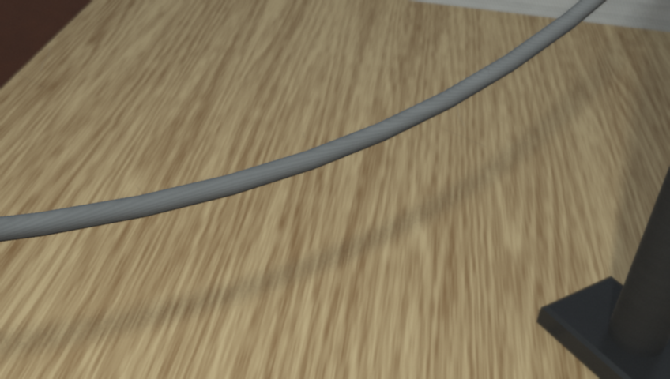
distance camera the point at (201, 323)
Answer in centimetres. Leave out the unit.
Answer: 41.3
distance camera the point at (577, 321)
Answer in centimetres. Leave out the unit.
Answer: 41.4
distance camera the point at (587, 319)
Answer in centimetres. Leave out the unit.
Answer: 41.6
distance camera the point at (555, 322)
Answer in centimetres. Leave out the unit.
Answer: 41.7
